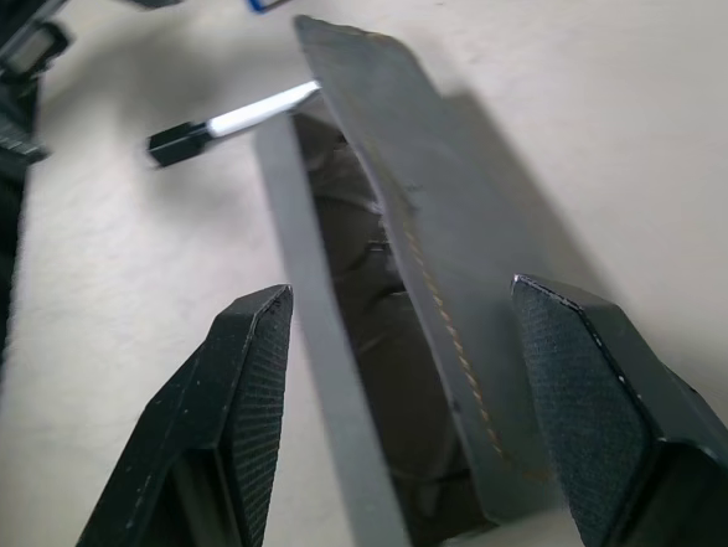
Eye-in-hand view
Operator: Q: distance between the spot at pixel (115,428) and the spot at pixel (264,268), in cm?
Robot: 8.1 centimetres
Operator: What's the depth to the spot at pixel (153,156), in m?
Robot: 0.229 metres
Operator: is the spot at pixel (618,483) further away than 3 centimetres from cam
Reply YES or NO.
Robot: YES
